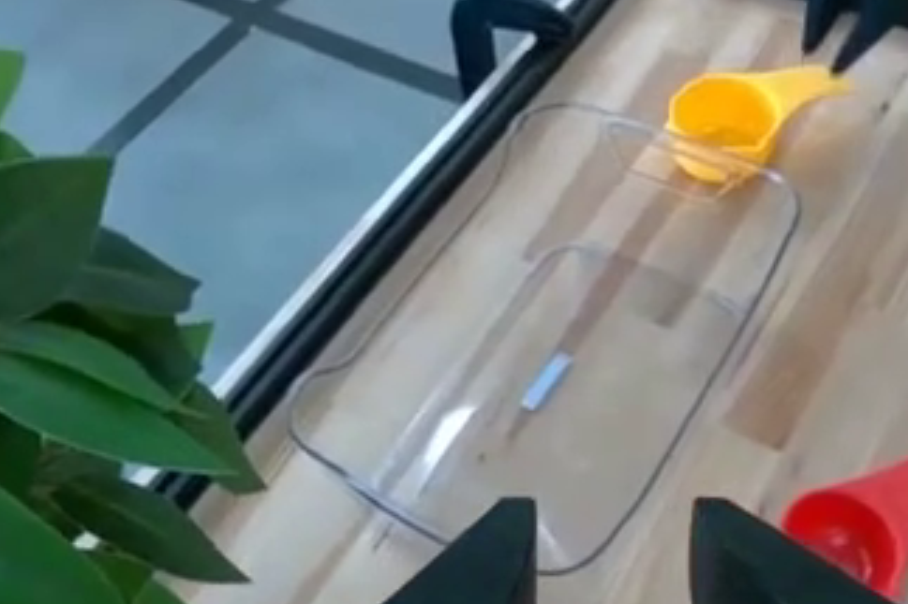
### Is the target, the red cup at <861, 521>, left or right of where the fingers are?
Right.

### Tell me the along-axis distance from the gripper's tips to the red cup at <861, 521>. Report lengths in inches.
12.5 inches.

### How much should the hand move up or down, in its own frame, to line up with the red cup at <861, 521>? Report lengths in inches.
6.6 inches down.

